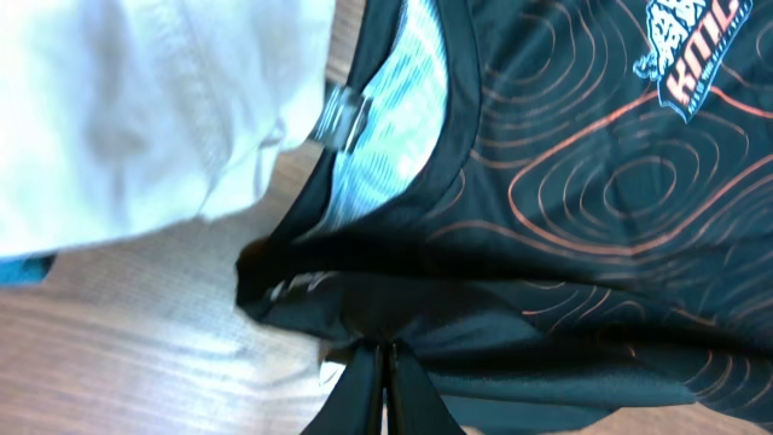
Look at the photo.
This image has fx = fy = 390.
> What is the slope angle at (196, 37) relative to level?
20°
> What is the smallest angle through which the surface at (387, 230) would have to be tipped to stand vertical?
90°
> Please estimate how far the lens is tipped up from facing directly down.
17°
